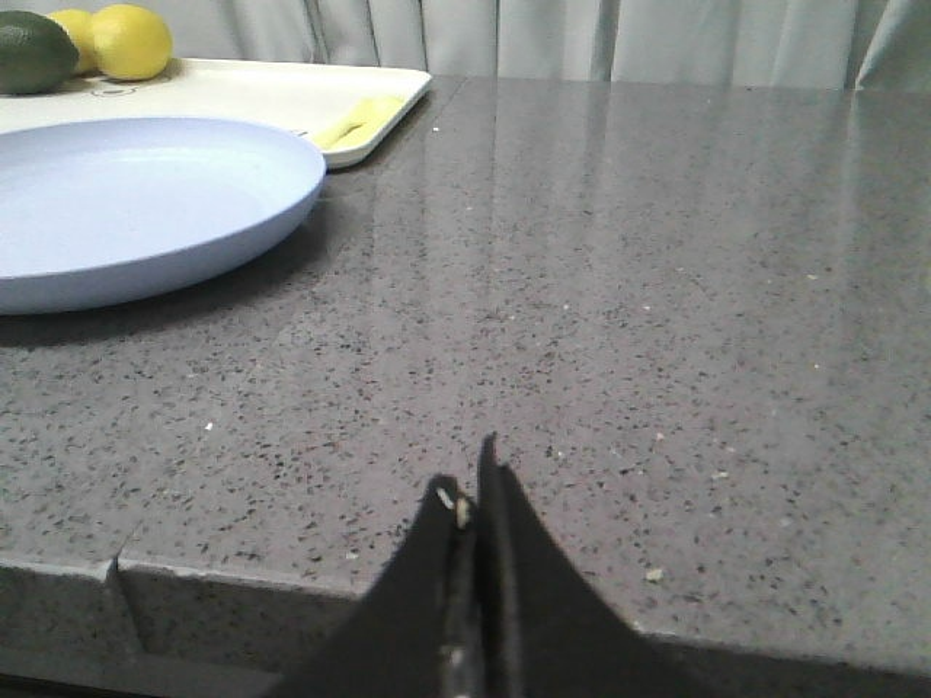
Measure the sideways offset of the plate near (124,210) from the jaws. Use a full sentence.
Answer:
Centering the tool tip on the plate near (124,210) calls for a sideways translation of 18.8 centimeters left.
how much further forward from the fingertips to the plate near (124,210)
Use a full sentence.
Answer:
Only counting the approach direction, the plate near (124,210) is forward of the fingertip plane by 29.1 centimeters.
